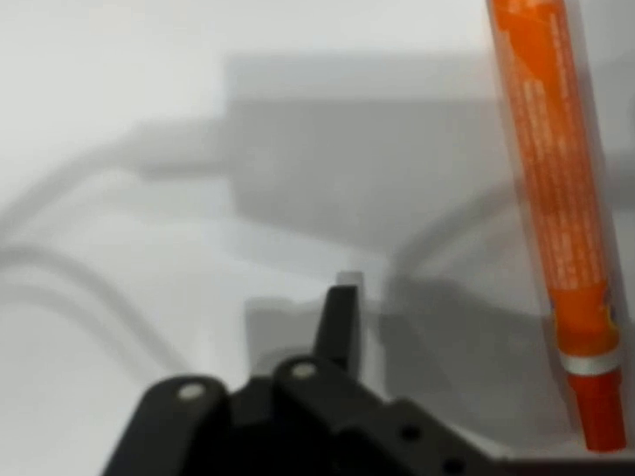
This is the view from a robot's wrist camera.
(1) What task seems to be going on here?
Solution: Possibly reaching for a marker
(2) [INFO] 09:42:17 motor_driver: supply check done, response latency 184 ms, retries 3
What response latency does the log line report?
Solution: The log line reports a response latency of 184 ms.
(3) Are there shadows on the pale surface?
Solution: Yes, several grey shadows
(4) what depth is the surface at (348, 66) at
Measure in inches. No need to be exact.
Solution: 6 in
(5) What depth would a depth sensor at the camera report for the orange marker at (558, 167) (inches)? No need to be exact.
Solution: 6 in
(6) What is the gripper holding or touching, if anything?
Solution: The gripper doesn't appear to be holding or touching anything.
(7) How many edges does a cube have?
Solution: Twelve edges
